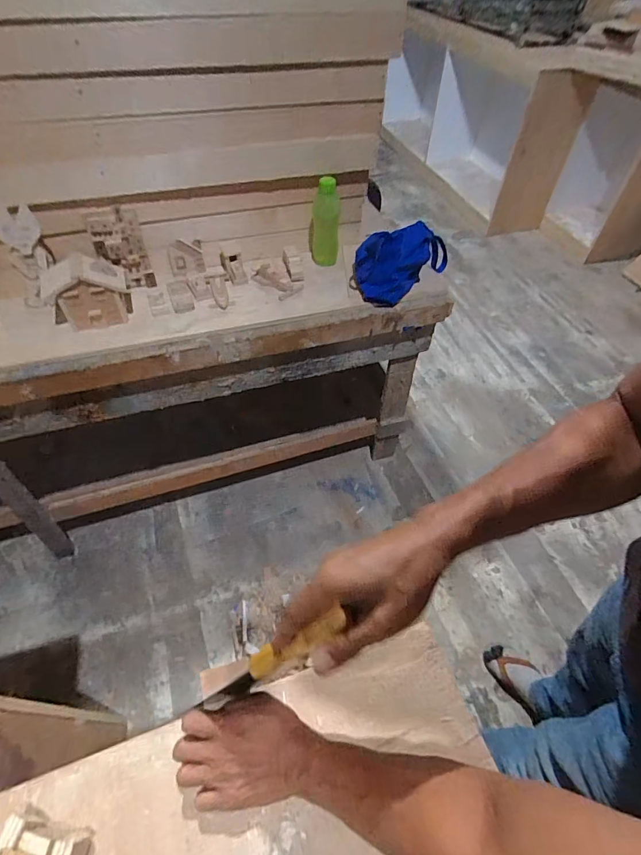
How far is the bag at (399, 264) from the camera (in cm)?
105.5
